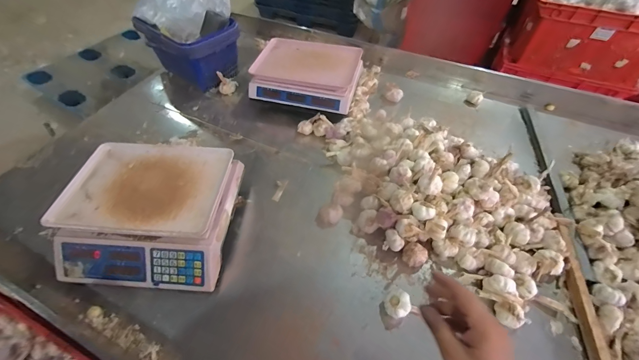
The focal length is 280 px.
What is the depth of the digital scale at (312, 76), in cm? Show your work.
Opposite edges: (250, 65), (357, 83)
Real size ≈ 36.5 cm
Size in the image = √((357 − 250)² + (83 − 65)²) = 109 px
Depth = focal length × real size ÷ size in the image = 280 × 36.5 ÷ 109 = 93.8 cm
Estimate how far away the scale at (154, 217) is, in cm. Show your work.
Opposite edges: (40, 218), (231, 218)
Real size ≈ 43.0 cm
Size in the image = 231 − 40 = 191 px
Depth = focal length × real size ÷ size in the image = 280 × 43.0 ÷ 191 = 63.0 cm
